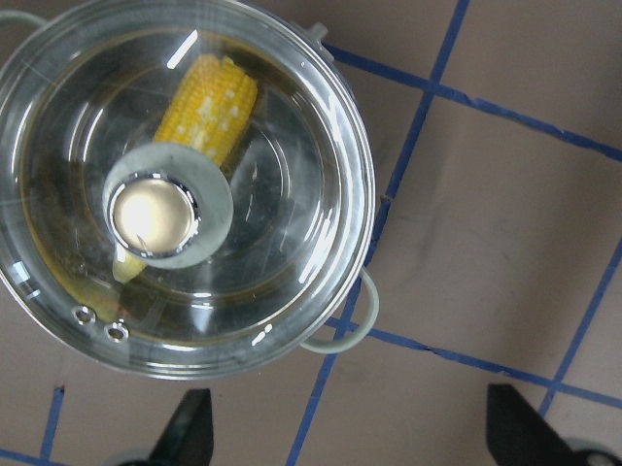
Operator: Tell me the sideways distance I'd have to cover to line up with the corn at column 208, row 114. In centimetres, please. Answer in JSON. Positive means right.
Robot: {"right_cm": -8.1}
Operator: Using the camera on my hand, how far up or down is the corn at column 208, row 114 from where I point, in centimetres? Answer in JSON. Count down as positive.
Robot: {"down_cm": -12.0}
